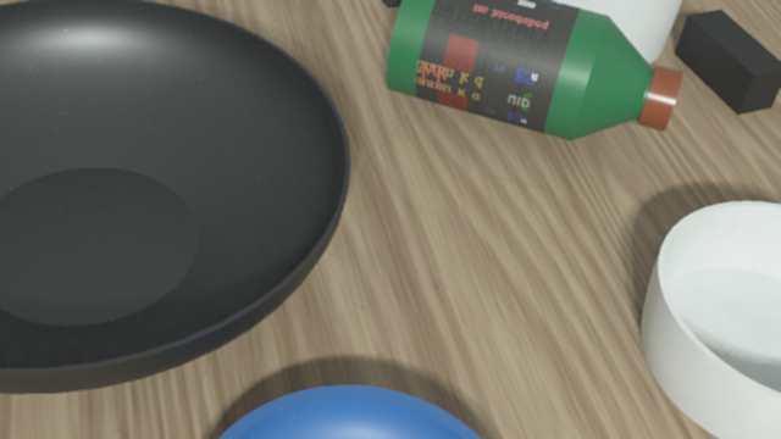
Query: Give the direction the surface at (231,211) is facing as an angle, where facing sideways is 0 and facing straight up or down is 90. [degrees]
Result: ~68 deg
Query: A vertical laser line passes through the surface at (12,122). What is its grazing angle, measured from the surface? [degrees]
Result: ~63 deg
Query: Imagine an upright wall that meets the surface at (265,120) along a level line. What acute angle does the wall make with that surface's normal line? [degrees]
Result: ~42 deg
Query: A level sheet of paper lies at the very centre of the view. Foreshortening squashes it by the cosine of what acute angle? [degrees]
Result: ~46 deg
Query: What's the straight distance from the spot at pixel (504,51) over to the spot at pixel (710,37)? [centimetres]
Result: ~14.3 cm
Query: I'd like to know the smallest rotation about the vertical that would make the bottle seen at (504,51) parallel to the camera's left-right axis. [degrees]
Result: ~18 deg
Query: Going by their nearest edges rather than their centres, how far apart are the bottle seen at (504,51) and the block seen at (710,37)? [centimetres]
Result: ~5.3 cm
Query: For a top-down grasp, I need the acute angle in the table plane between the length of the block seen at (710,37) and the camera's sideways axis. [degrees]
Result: ~67 deg
